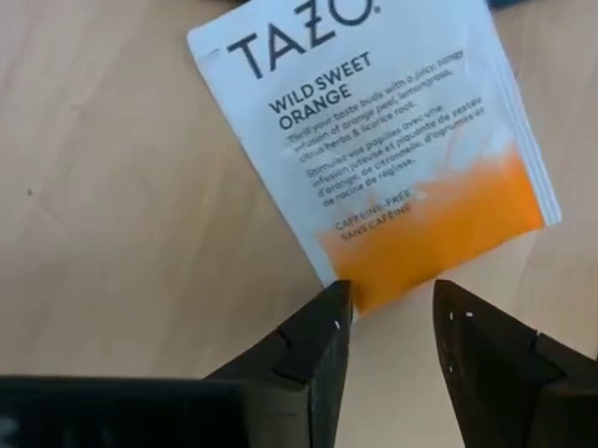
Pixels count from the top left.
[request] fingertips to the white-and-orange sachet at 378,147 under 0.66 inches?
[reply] Nope.
